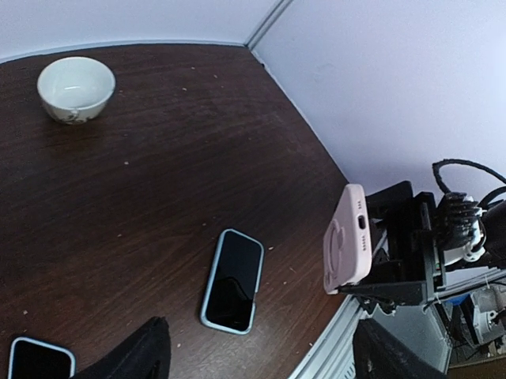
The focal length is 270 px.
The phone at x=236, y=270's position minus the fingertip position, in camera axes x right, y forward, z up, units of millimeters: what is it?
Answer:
-37, 288, -54
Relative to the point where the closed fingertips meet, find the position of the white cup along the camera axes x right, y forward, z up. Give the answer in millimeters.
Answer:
-291, 232, 231
